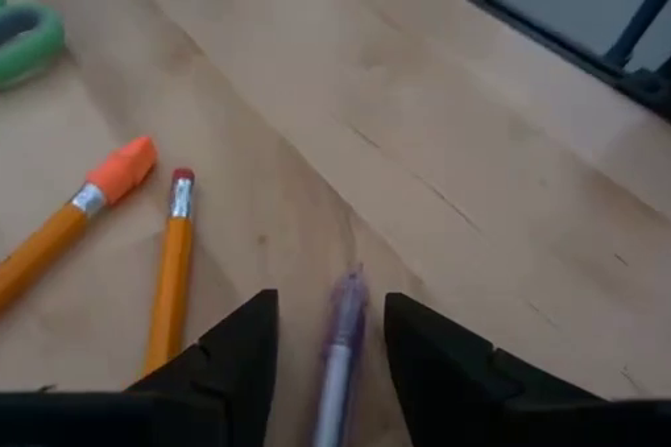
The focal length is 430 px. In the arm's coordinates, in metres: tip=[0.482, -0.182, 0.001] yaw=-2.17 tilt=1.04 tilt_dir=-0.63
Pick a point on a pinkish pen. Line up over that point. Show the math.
Pinkish pen: at (335, 376)
Spot straight below the gripper: (337, 322)
Error right in the picture ≈ -0.001 m
Error up in the picture ≈ -0.015 m
Picture right, in the arm's axes = (cos(yaw), sin(yaw)) = (cos(-2.17), sin(-2.17)) = (-0.564, -0.826)
Picture up, in the arm's axes = (-sin(yaw), cos(yaw)) = (0.826, -0.564)
Move = error right · picture right + error up · picture up = -0.001 · (-0.564, -0.826) + (-0.015) · (0.826, -0.564) = (-0.012, 0.009) m
Target = tip + move = (0.482, -0.182) + (-0.012, 0.009) = (0.470, -0.173) m
Distance to move = √((-0.012)² + 0.009²) = 0.015 m
Lined up before the move (within 0.02 m)? 0.015 < 0.02, so yes
